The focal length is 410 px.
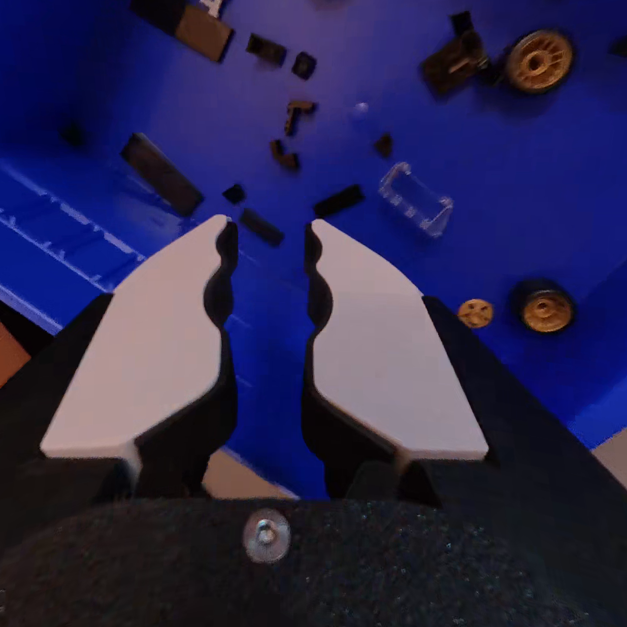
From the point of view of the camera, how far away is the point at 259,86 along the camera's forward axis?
0.17 metres

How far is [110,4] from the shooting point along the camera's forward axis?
165mm

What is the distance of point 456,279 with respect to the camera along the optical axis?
0.21m

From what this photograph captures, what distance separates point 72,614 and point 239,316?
0.14 meters

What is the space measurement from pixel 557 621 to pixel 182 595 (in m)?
0.04

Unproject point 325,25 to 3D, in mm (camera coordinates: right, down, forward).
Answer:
(5, -125, 160)

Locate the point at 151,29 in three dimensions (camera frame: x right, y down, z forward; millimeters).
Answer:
(-77, -135, 169)

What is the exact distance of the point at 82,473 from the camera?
6.0 centimetres

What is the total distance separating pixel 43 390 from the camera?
0.226 feet

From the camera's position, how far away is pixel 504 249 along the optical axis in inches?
7.69

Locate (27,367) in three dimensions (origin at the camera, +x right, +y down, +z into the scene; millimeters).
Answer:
(-52, 9, 72)

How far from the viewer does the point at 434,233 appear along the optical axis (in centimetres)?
17.4

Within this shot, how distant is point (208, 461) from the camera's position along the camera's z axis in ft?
0.92

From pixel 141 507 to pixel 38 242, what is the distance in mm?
136

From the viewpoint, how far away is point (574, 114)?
0.543 ft
